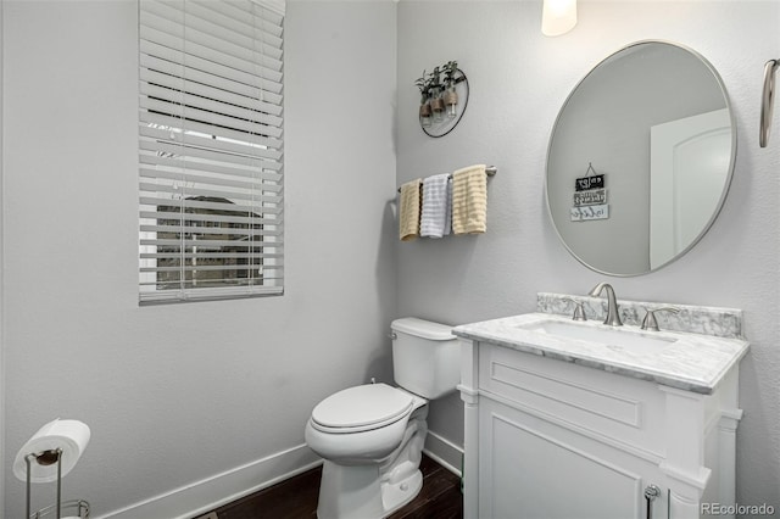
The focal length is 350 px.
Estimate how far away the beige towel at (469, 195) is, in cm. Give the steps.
Endpoints: (469, 166), (469, 234)
Actual size ~ 29.8 cm
Size in pixels = 234 - 166 = 68 px
Depth = focal length * actual size / size in pixels = 350 * 29.8 / 68 = 153.4 cm
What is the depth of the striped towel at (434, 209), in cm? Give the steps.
Endpoints: (436, 174), (434, 238)
Actual size ~ 30.2 cm
Size in pixels = sqrt((436 - 434)**2 + (238 - 174)**2) = 64 px
Depth = focal length * actual size / size in pixels = 350 * 30.2 / 64 = 165.2 cm
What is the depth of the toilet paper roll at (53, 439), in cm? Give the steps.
Endpoints: (82, 421), (23, 481)
Actual size ~ 23.0 cm
Size in pixels = sqrt((82 - 23)**2 + (481 - 421)**2) = 84 px
Depth = focal length * actual size / size in pixels = 350 * 23.0 / 84 = 95.8 cm
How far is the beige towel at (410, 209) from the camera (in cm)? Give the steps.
Endpoints: (410, 181), (408, 239)
Actual size ~ 29.9 cm
Size in pixels = sqrt((410 - 408)**2 + (239 - 181)**2) = 58 px
Depth = focal length * actual size / size in pixels = 350 * 29.9 / 58 = 180.4 cm
